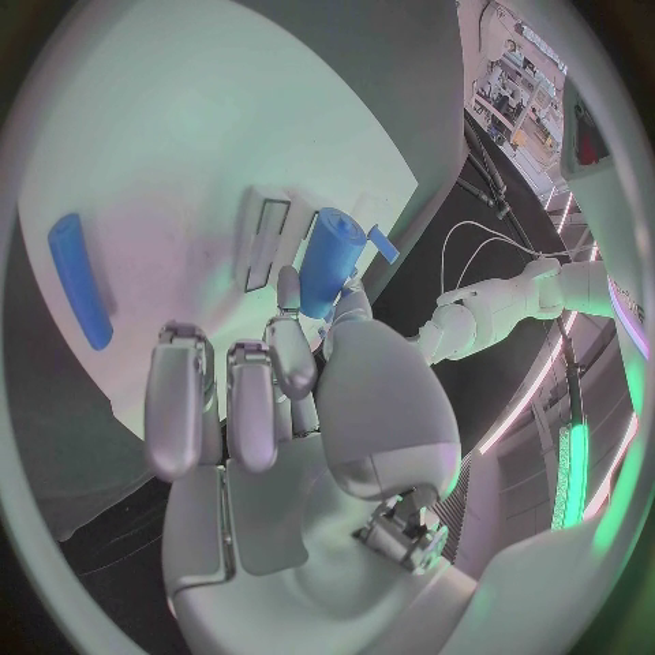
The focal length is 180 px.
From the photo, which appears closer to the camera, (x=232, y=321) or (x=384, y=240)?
(x=232, y=321)

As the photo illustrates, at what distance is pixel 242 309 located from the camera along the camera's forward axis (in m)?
0.15

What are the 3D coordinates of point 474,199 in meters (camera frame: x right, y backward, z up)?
(0.554, -0.465, 0.367)

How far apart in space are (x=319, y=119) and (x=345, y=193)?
6.7 centimetres

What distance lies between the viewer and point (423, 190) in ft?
0.94

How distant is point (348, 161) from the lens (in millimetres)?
119

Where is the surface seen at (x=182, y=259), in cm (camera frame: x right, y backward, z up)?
(-7.3, -7.9, 2.8)

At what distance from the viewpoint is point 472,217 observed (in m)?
0.48

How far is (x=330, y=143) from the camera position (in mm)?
98

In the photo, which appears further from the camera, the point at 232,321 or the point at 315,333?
the point at 315,333

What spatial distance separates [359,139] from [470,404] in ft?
3.82

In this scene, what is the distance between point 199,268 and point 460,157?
1.999ft

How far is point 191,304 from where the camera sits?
4.02 inches

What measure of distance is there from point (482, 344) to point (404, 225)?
10.00 inches

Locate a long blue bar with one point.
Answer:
(81,280)

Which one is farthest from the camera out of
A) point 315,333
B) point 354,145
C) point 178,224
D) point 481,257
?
point 481,257

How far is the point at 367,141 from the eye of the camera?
0.378 feet

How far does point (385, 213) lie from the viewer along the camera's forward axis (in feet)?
0.75
